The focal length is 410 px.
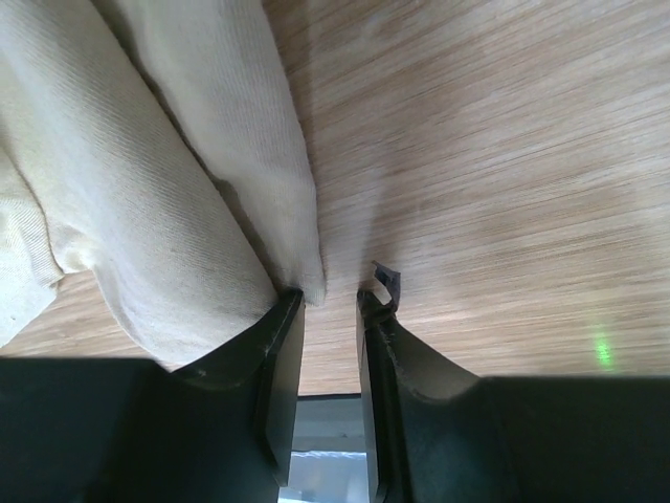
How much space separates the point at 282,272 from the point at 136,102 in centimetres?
6.4

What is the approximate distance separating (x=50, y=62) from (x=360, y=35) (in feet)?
0.194

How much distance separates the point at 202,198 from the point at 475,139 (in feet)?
0.220

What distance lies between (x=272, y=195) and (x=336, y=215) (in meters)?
0.021

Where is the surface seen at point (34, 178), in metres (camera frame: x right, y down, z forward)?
(-0.091, -0.022, 0.122)

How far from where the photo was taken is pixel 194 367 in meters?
0.078

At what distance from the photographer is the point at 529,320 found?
0.476 ft

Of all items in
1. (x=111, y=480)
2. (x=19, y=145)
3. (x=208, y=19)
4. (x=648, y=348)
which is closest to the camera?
(x=111, y=480)

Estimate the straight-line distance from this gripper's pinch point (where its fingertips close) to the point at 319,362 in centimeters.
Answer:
6.7

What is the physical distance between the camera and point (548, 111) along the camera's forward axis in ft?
0.268

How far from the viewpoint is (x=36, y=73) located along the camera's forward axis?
0.079 m

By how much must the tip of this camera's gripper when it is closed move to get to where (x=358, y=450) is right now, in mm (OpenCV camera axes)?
(20, 139, 172)

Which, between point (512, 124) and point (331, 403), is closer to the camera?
point (512, 124)

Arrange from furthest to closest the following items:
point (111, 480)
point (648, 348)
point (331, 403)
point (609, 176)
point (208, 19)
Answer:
point (331, 403) → point (648, 348) → point (609, 176) → point (208, 19) → point (111, 480)

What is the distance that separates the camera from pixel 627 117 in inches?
3.16

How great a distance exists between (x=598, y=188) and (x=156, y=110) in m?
0.102

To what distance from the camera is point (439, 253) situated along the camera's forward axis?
12.2 cm

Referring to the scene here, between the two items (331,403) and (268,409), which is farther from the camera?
(331,403)

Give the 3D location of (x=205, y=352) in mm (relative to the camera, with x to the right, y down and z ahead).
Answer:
(-46, 36, 144)

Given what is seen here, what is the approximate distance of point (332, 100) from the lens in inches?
3.42

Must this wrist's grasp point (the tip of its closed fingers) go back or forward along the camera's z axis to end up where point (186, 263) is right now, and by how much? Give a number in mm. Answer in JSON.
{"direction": "back", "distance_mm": 37}

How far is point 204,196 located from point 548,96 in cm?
8.1

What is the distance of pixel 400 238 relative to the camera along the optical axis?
0.120 meters

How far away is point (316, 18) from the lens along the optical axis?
7.4cm

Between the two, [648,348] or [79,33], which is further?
[648,348]

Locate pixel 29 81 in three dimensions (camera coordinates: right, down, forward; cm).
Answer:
(-6.2, -3.4, 8.2)

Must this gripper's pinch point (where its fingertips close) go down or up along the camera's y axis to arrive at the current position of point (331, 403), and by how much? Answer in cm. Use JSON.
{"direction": "down", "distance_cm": 7.6}
